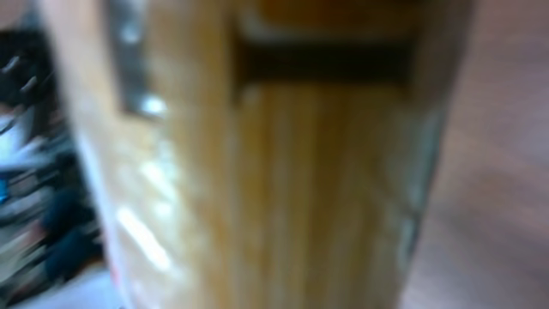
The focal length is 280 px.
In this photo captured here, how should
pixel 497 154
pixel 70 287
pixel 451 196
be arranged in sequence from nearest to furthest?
pixel 497 154 → pixel 451 196 → pixel 70 287

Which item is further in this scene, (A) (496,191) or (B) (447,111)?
(B) (447,111)

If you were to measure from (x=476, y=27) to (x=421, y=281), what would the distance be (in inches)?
10.66

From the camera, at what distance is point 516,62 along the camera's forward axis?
25.9 centimetres

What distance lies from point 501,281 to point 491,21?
0.250 m

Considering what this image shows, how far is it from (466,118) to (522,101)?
0.146ft

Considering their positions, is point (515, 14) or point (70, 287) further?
point (70, 287)

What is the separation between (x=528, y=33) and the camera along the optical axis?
10.06 inches

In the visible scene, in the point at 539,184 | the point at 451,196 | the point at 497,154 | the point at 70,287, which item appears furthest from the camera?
the point at 70,287

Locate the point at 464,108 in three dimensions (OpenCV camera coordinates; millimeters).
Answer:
(197, -46, 283)

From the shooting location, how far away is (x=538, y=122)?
0.246 m

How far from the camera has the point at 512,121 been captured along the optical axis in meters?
0.257

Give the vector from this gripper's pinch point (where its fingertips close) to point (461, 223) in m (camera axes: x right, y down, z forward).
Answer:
(0.190, 0.035, 0.182)

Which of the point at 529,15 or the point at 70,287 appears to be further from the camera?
the point at 70,287

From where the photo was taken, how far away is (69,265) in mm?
1715

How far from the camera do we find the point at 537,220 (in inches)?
9.51

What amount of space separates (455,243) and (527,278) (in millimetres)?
56

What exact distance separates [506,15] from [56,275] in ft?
7.658

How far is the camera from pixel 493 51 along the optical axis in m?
0.271

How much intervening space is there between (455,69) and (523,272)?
204 mm

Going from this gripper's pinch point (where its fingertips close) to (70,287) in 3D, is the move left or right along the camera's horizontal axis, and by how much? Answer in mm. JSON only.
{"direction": "left", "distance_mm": 279}

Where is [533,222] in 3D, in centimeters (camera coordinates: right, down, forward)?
(23.0, 6.1, 24.3)

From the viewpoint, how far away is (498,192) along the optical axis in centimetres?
26.0

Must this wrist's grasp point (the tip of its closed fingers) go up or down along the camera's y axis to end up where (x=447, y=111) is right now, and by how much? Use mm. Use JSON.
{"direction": "up", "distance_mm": 80}

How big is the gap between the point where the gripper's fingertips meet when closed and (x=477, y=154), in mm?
272

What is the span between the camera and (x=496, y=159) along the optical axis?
263 millimetres

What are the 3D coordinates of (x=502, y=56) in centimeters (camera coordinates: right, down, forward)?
(22.3, -9.4, 26.7)
